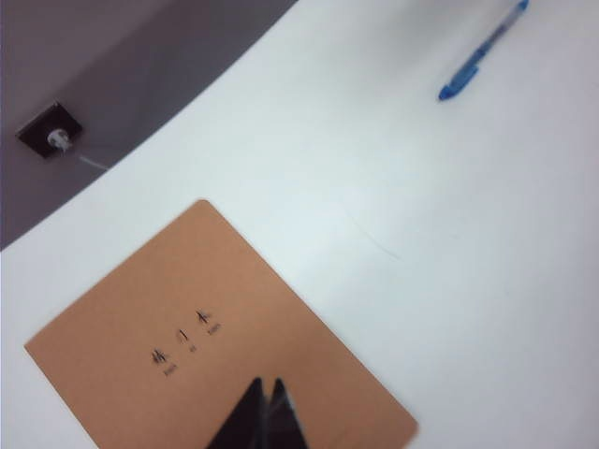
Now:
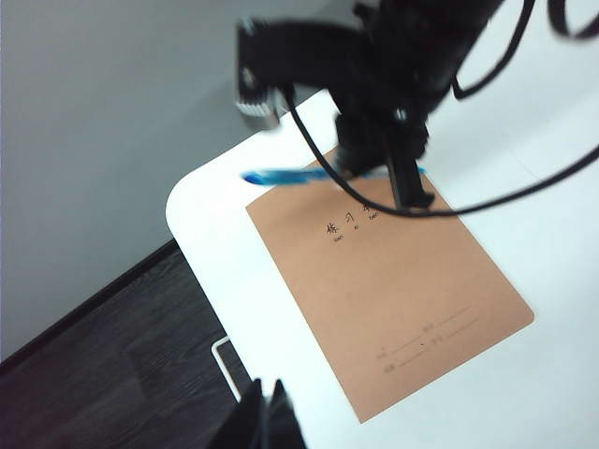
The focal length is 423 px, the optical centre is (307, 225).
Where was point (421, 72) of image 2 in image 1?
moved
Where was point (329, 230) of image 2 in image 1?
[156, 360]
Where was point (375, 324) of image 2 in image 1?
out of view
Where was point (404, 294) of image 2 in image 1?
hidden
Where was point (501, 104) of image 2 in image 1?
[340, 171]
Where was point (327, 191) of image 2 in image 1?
[145, 304]
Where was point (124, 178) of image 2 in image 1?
out of view
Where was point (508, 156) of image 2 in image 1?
[358, 232]
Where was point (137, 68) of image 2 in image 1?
out of view
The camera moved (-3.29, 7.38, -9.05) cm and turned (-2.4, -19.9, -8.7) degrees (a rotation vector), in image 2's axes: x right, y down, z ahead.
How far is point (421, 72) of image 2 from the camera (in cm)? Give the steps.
Match in image 1: it moved, so can't triangulate
Estimated depth ≈ 23.5 cm
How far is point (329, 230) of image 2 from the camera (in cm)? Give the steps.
Match in image 1: (156, 360)
Lens distortion: small
Corrected for the turn = (156, 360) rotated by (2.4, 19.9, 8.7) degrees = (293, 321)
Parallax in y = 321 - 230 = 91 px
Pixels from centre = 321 - 225 = 96 px
Depth = (focal length × move down - pixels from centre × move ahead) / parallax = (423 × 7.38 - 96 × (-9.05)) / 91 = (3121.74 - (-868.8)) / 91 = 3990.54 / 91 = 43.9 cm
